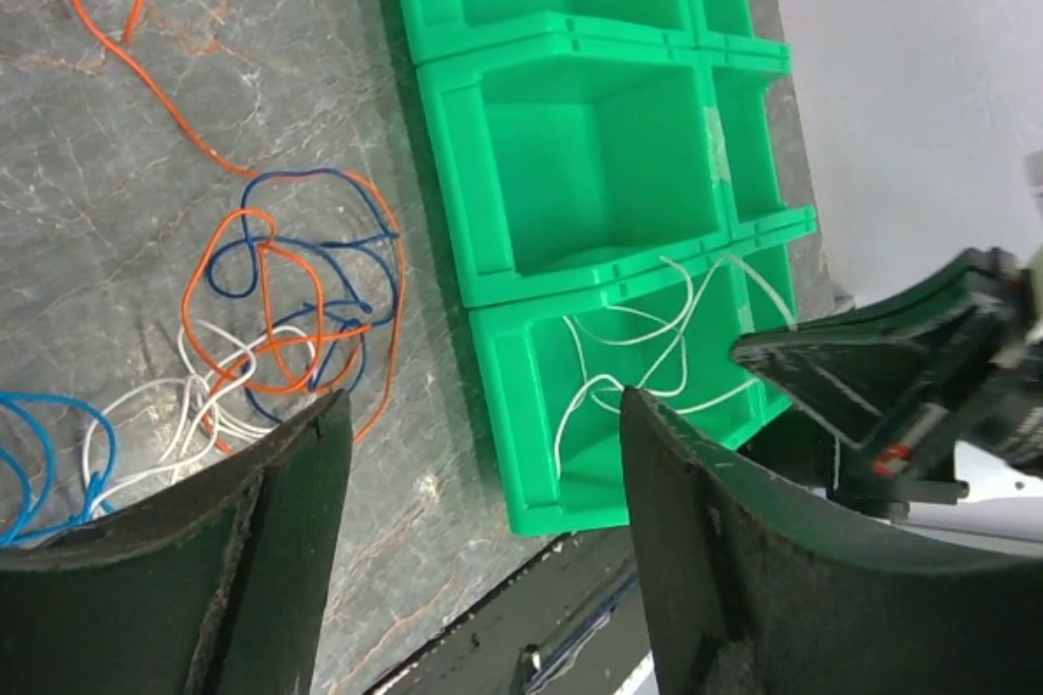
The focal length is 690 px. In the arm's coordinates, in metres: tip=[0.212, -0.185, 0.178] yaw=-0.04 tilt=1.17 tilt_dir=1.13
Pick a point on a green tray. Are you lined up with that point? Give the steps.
Green tray: pixel (574, 147)
Going straight down, the gripper lands at: (200, 416)
Offset right in the image ~ 0.228 m
Offset up in the image ~ 0.172 m
Image right, in the arm's axes = (cos(yaw), sin(yaw)) = (cos(-0.04), sin(-0.04)) = (0.999, -0.040)
Image up, in the arm's axes = (-sin(yaw), cos(yaw)) = (0.040, 0.999)
Move = offset right * image right + offset up * image up = 0.228 * (0.999, -0.040) + 0.172 * (0.040, 0.999) = (0.235, 0.163) m
Goal = tip + move = (0.212, -0.185) + (0.235, 0.163) = (0.447, -0.022) m
Distance to move = sqrt(0.235**2 + 0.163**2) = 0.286 m
Lined up (within 0.02 m)? 0.286 >= 0.02, so no
